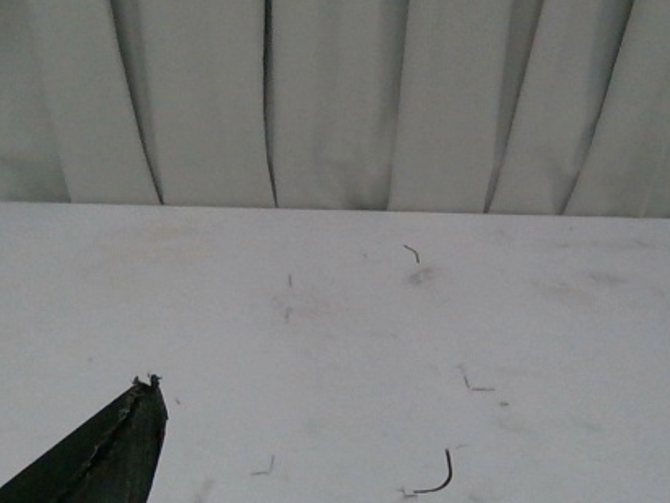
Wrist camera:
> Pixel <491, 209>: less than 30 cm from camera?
no
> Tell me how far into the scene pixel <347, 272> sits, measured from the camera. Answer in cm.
60.4 cm
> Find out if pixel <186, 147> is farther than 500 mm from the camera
yes
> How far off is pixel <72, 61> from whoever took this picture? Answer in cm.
59.4 cm
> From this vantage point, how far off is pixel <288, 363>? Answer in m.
0.494 m
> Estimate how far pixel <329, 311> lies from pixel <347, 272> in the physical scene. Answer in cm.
6.3 cm
